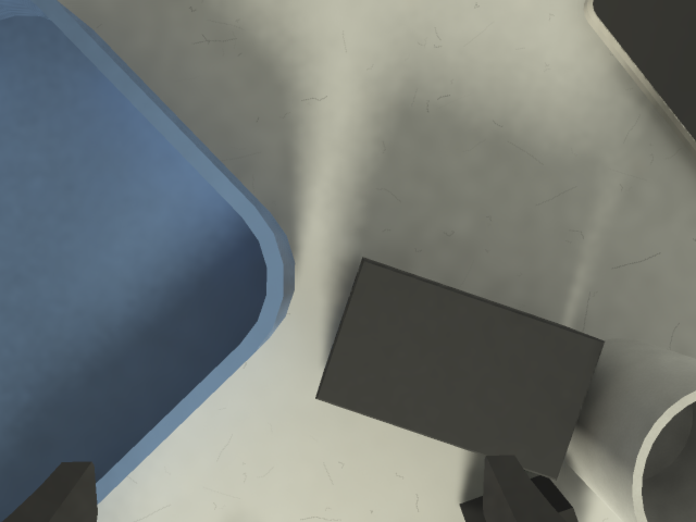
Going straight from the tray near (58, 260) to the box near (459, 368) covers 7.5 in.
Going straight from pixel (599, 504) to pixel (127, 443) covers 8.7 in.
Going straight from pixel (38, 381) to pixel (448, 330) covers 7.6 in.
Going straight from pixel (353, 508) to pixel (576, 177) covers 7.3 in.
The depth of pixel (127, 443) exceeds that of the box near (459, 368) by 2.3 in.
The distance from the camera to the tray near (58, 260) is 12.7 in.
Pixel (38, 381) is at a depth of 12.7 in.
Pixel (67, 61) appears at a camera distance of 12.6 in.
